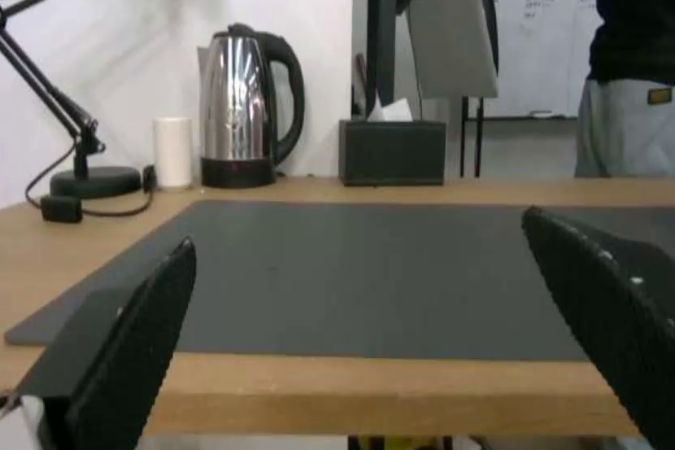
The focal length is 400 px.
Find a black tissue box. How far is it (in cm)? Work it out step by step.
Location: (382, 153)
Endpoints: (339, 153), (445, 153)
Apparent size = 445 - 339 = 106 px
True size ≈ 20.7 cm
Distance from the camera = focal length · true size / apparent size = 400 · 20.7 / 106 = 78.1 cm
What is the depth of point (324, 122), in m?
0.877
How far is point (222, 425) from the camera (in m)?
0.215
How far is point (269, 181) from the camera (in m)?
0.799
